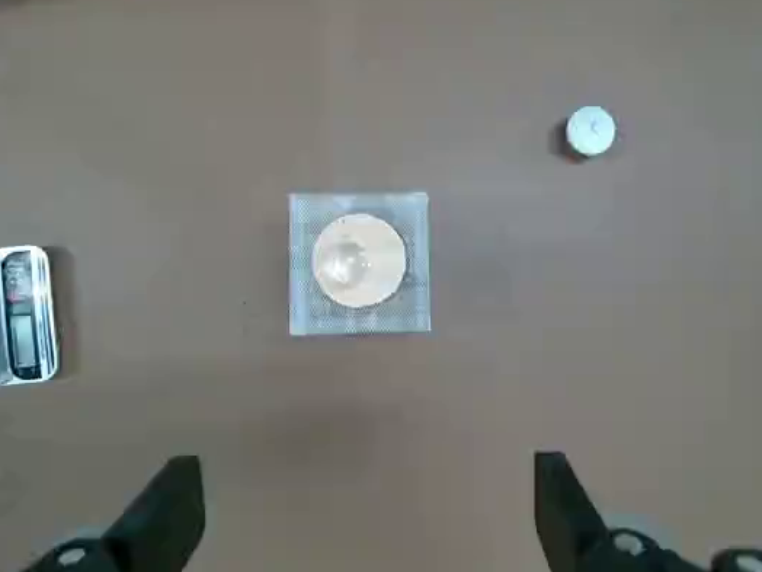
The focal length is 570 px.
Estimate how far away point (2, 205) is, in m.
0.630
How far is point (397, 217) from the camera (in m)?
0.506
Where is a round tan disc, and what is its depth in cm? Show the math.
Location: (359, 253)
Edge pixels: (359, 214), (359, 306)
Size in pixels = 306 − 214 = 92 px
True size ≈ 8.2 cm
Depth = focal length × true size / size in pixels = 570 × 8.2 / 92 = 50.8 cm
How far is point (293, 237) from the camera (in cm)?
50.7
